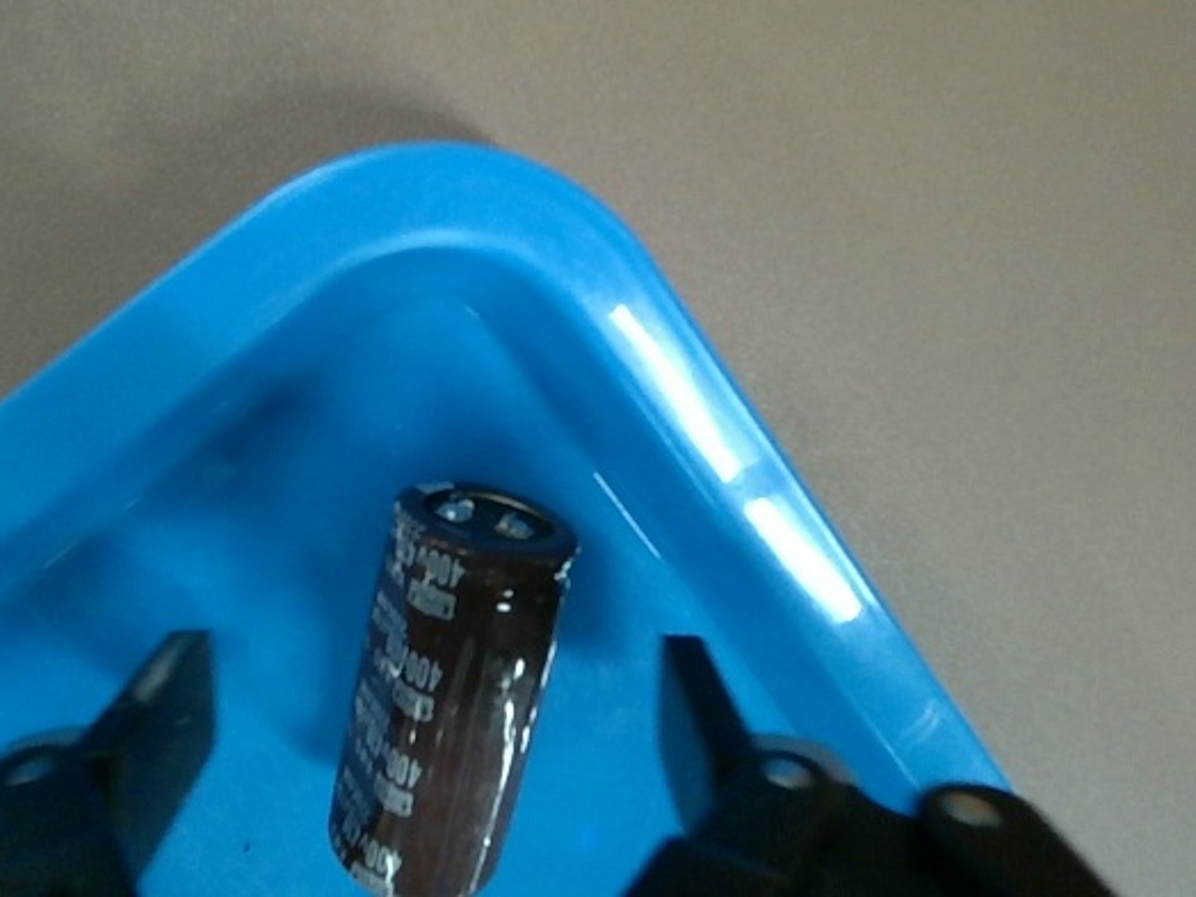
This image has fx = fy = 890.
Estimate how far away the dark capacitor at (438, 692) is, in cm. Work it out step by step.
Physical size ≈ 2.8 cm
Edges: (359, 675), (538, 715)
Size in pixels = sqrt((538 - 359)^2 + (715 - 675)^2) = 183 px
Distance from the camera = focal length * physical size / size in pixels = 890 * 2.8 / 183 = 13.6 cm
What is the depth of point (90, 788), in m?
0.11
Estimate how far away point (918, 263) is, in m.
0.16
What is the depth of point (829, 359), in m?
0.16
